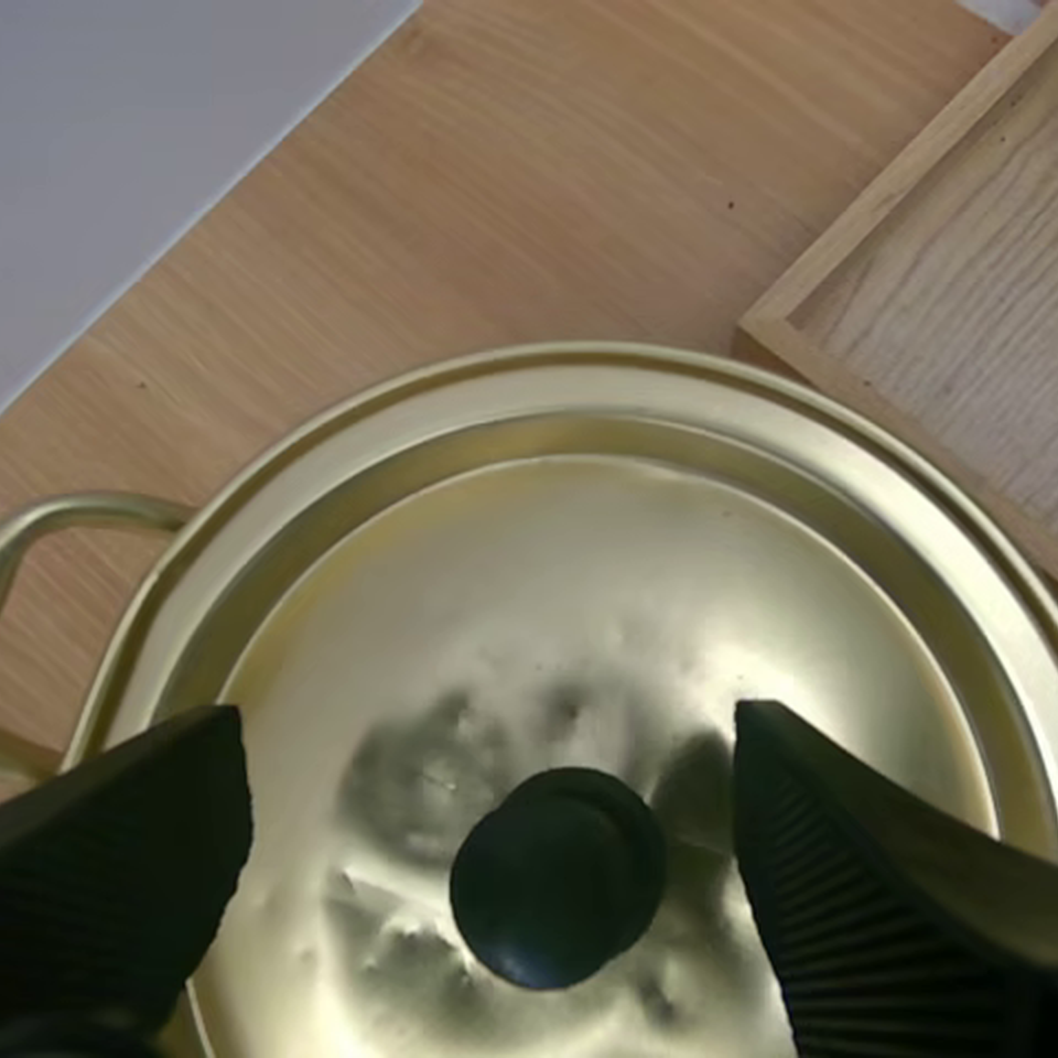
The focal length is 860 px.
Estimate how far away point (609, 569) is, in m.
0.144
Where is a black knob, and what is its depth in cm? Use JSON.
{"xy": [558, 876], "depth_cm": 10.5}
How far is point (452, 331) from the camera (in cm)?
23.4
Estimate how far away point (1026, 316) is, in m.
0.208
